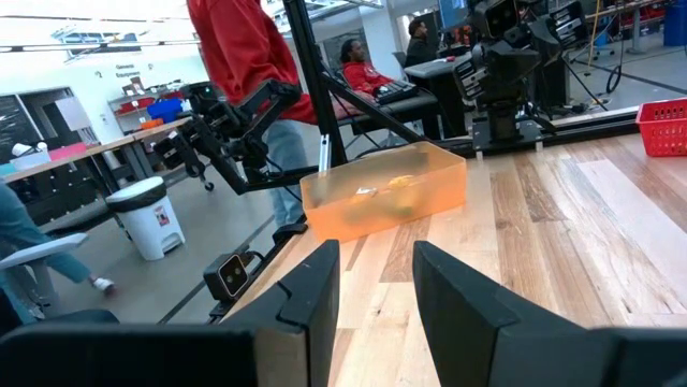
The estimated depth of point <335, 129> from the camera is 79.1 centimetres.
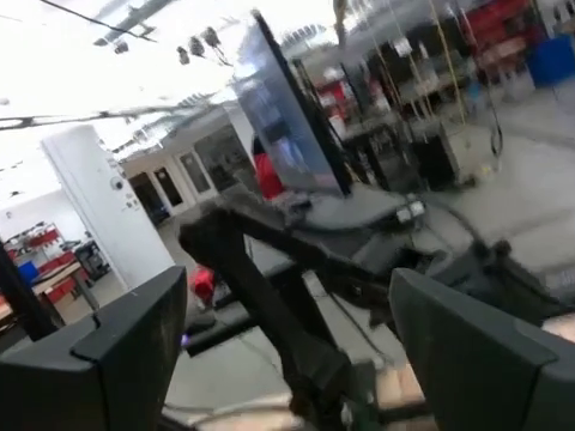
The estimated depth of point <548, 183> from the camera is 312.8 centimetres.
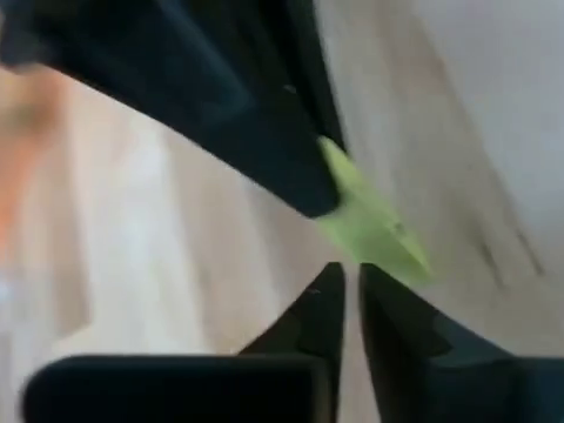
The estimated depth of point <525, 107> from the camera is 10.2 centimetres.
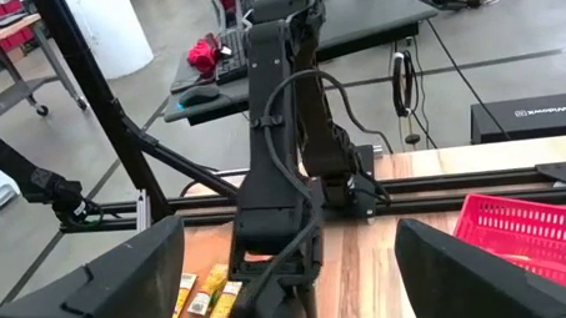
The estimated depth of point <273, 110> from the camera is 39.2 centimetres.
